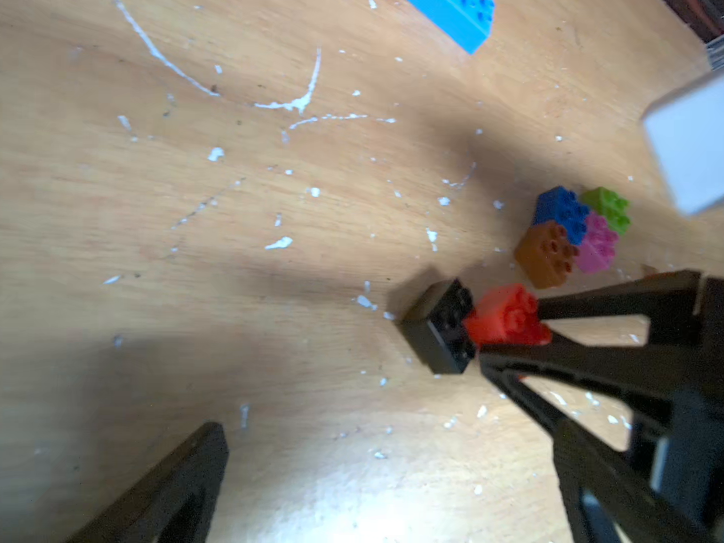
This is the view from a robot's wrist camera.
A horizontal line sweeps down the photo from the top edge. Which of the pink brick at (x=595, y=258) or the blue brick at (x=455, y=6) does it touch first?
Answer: The blue brick
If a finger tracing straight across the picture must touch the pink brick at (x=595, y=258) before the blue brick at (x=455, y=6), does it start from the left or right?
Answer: Right
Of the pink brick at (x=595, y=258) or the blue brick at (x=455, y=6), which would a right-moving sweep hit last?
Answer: The pink brick
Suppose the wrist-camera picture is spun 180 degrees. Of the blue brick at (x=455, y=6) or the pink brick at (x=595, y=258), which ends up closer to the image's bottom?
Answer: The blue brick
